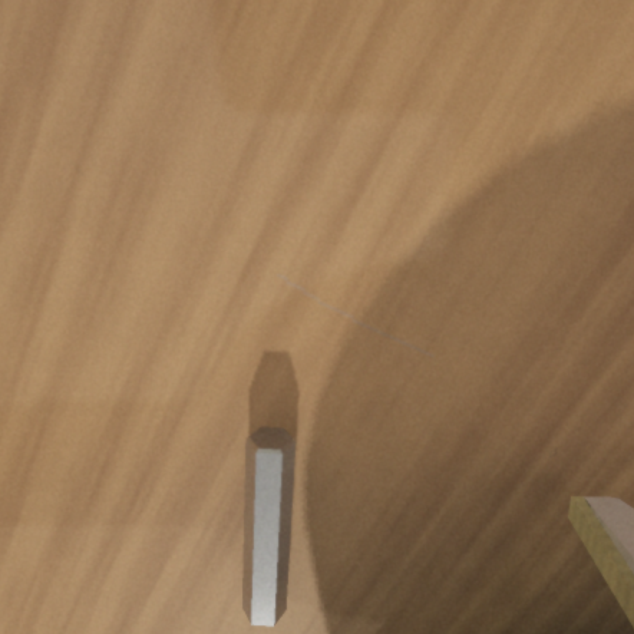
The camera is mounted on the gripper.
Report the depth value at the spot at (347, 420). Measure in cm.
11.1 centimeters.
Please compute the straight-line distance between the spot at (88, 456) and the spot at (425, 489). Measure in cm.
6.3 centimeters.
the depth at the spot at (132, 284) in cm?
10.0 centimeters.
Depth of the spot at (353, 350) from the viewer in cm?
10.5 centimeters.
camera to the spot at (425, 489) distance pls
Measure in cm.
11.7 centimeters.
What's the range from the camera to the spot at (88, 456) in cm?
11.4 centimeters.
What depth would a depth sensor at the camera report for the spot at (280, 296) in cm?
10.1 centimeters.
